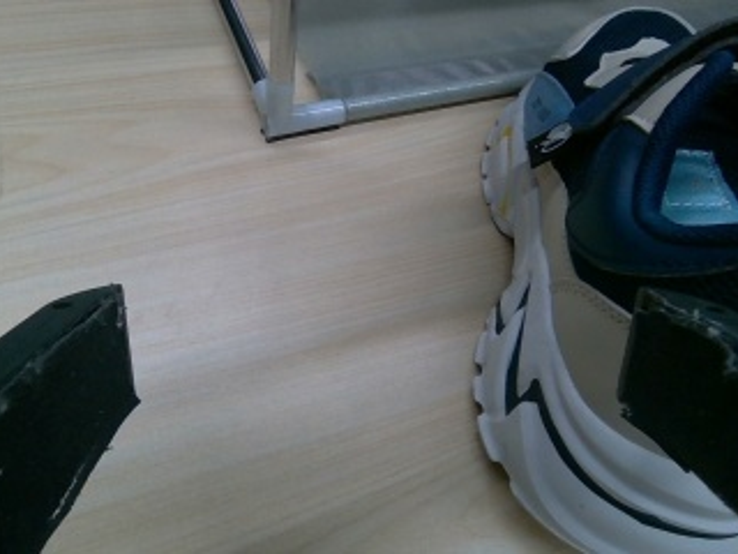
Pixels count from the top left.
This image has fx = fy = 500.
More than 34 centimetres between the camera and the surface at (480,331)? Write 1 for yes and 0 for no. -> 0
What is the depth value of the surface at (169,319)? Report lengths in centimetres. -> 17 centimetres or so.
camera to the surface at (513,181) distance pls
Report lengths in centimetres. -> I'd say 20 centimetres.
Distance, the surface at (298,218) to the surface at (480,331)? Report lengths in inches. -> Somewhere around 3 inches.
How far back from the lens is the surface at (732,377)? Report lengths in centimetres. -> Roughly 7 centimetres from the viewpoint.
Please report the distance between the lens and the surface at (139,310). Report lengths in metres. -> The depth is 0.17 metres.
